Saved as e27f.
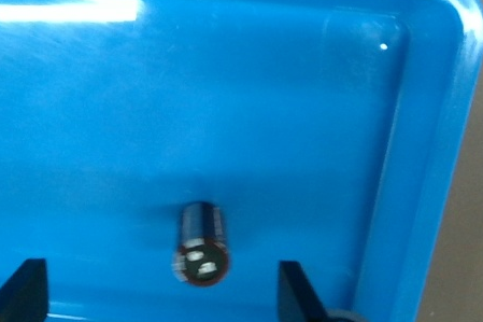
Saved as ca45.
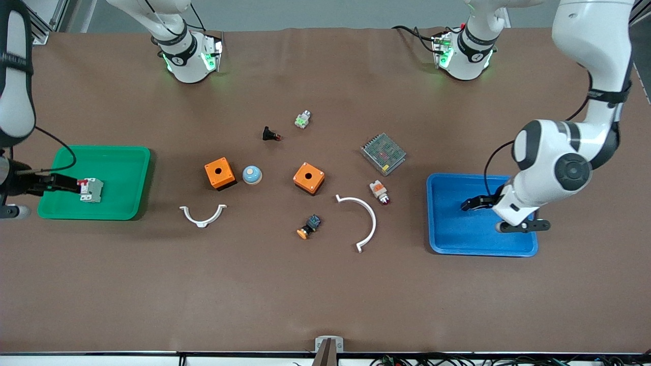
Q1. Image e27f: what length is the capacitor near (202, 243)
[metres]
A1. Around 0.052 meters.

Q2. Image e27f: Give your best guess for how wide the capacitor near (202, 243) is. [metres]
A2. Around 0.026 meters.

